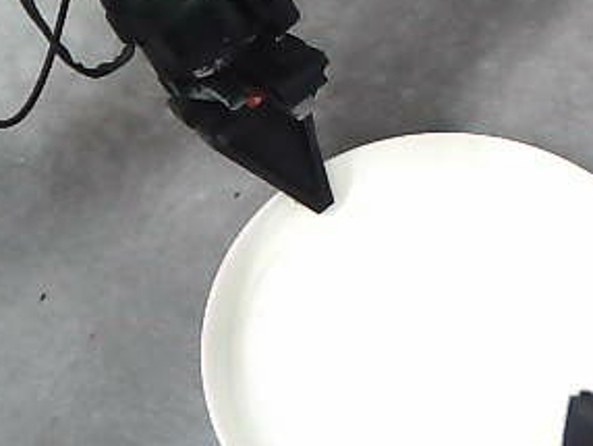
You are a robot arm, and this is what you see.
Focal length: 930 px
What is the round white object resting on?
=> It is resting on a grey surface.
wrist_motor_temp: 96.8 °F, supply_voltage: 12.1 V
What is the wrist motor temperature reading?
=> 96.8 °F
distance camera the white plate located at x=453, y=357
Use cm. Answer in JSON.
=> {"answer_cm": 43.2}
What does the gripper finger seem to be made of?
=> It looks like it is made of black plastic.
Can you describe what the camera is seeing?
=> A large, round white plate fills much of the right side of the view, resting on a mottled grey surface. A black gripper part reaches in from the top left with its pointed tip over the plate's edge, and thin black cables show in the top left corner. Another small dark piece pokes in at the lower right.
